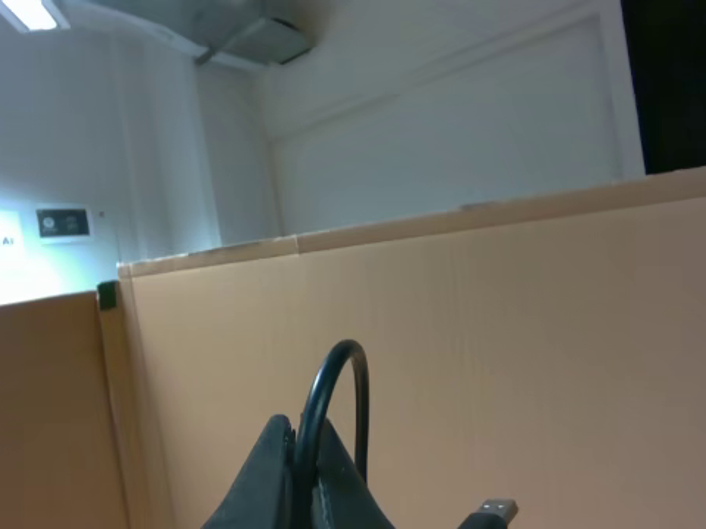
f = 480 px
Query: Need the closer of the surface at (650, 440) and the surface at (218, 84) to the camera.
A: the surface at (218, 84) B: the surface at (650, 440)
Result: B
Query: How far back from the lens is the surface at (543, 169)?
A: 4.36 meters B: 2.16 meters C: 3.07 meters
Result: B
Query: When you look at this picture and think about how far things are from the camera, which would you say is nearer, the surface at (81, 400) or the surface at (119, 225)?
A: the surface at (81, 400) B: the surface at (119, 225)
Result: A
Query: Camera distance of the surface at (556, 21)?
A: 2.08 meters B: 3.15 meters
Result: A
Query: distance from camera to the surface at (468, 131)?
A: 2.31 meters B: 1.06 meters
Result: A
